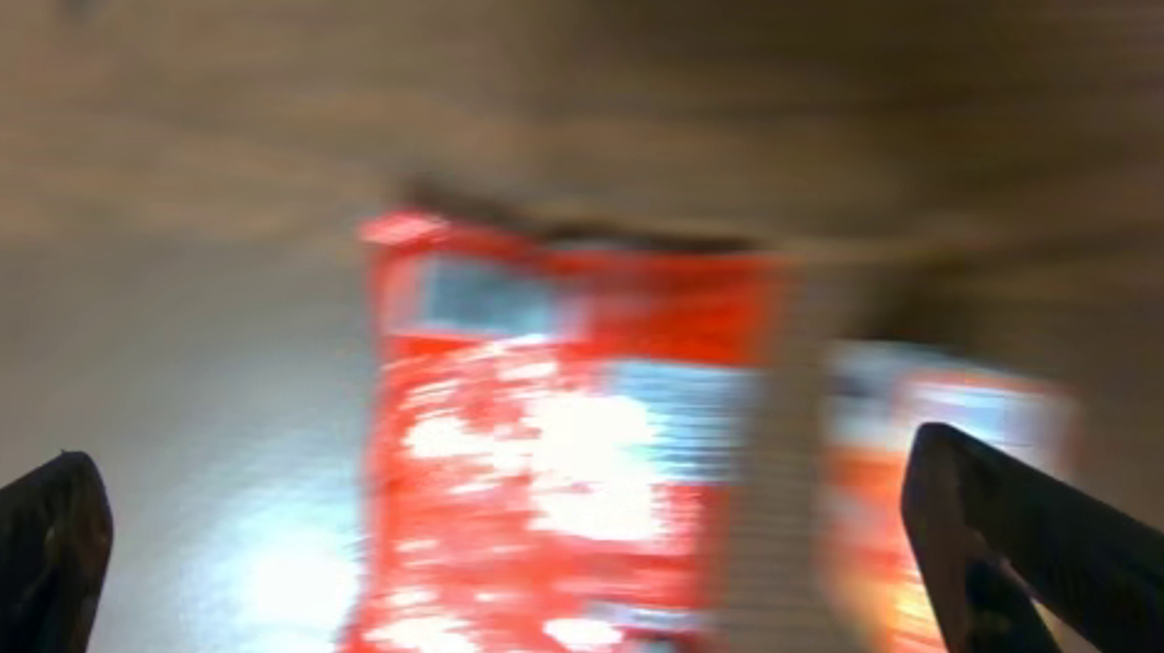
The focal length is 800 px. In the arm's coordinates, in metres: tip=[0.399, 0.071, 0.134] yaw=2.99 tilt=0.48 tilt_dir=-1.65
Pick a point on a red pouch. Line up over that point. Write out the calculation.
Red pouch: at (573, 384)
Where the gripper would land: (506, 372)
Offset right in the picture ≈ 0.018 m
Offset up in the picture ≈ -0.002 m
Picture right, in the arm's axes = (cos(yaw), sin(yaw)) = (cos(2.99), sin(2.99)) = (-0.989, 0.151)
Picture up, in the arm's axes = (-sin(yaw), cos(yaw)) = (-0.151, -0.989)
Move = offset right × picture right + offset up × picture up = 0.018 × (-0.989, 0.151) + (-0.002) × (-0.151, -0.989) = (-0.017, 0.005) m
Goal = tip + move = (0.399, 0.071) + (-0.017, 0.005) = (0.382, 0.076) m
Length of the move = √((-0.017)² + 0.005²) = 0.018 m
Lined up already (within 0.02 m)? 0.018 < 0.02, so yes
